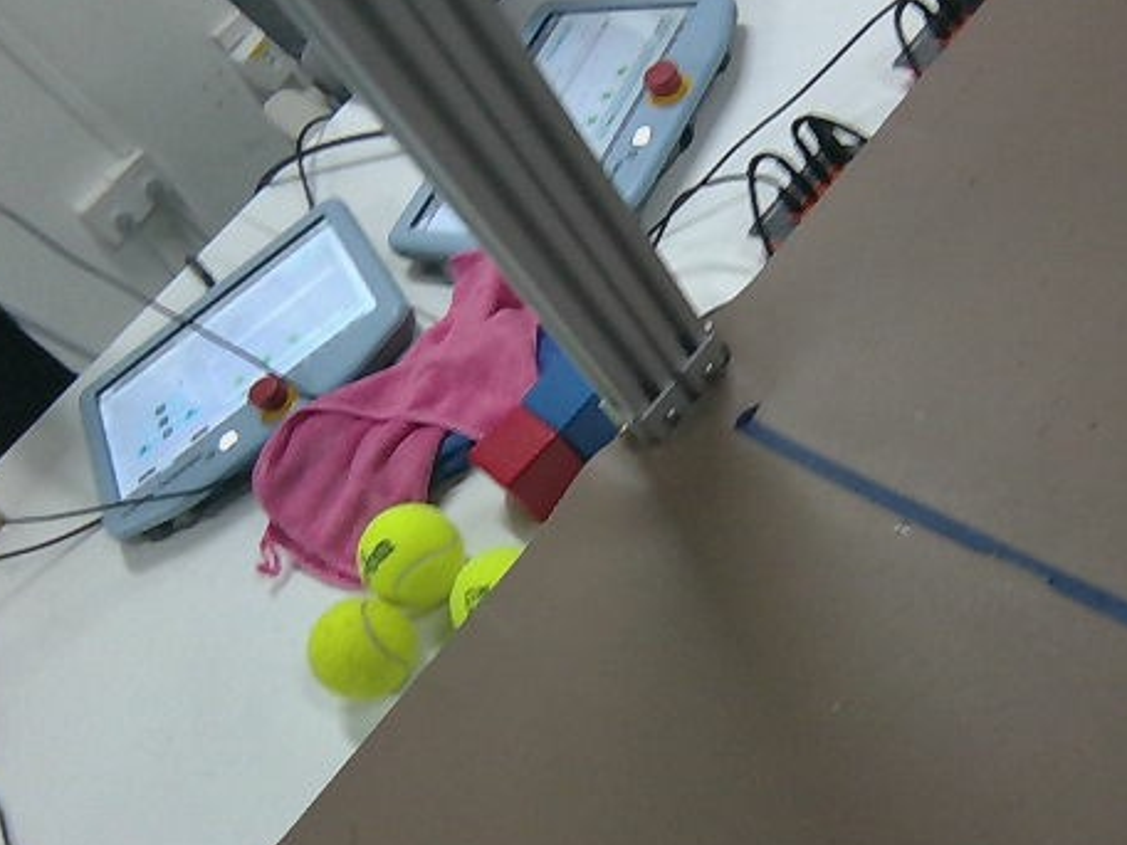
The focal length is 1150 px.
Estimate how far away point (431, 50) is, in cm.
42.4
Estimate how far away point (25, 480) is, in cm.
104.5
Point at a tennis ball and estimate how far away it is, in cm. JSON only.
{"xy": [411, 547], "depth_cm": 71.0}
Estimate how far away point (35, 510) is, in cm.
101.2
